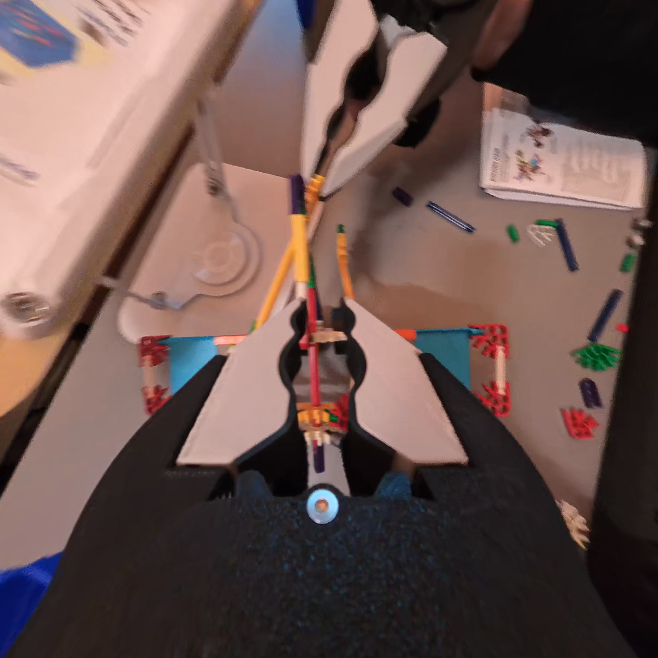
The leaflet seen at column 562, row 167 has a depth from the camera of 275 millimeters.
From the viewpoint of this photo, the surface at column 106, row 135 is 128 millimeters away.
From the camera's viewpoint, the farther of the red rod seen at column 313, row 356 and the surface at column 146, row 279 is the surface at column 146, row 279.
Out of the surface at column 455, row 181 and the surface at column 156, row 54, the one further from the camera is the surface at column 455, row 181.
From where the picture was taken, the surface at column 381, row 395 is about 79 millimeters away.
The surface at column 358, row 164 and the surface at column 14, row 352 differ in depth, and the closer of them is the surface at column 14, row 352.
